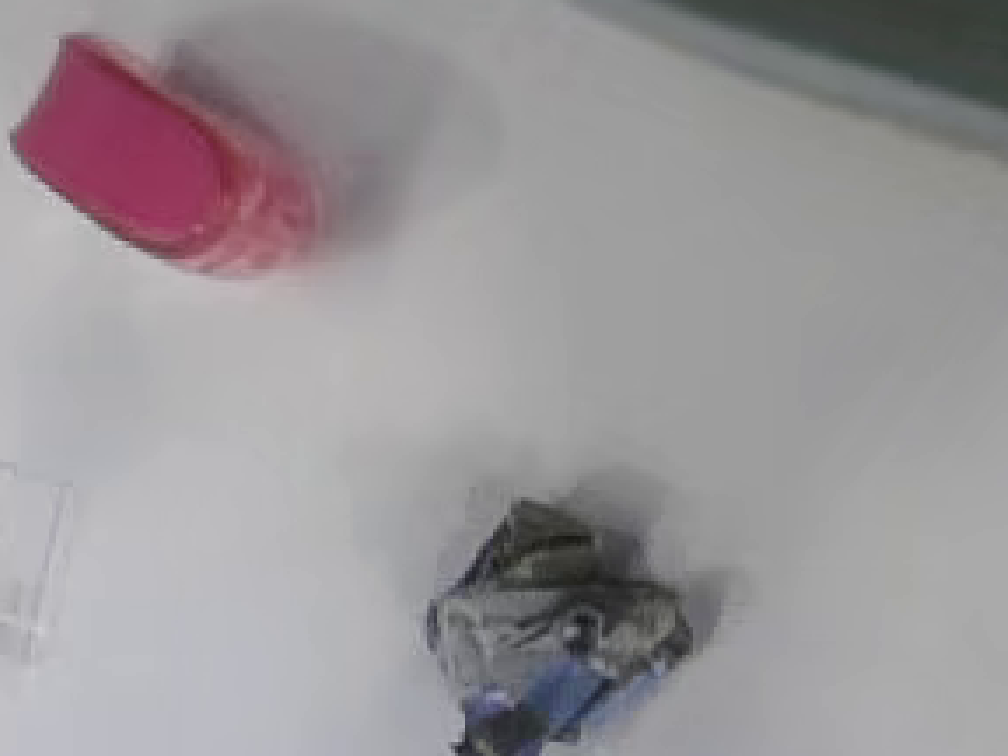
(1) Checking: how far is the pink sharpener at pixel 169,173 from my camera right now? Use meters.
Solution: 0.215
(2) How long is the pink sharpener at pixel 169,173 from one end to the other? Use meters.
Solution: 0.041
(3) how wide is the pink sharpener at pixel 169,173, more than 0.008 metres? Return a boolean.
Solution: True
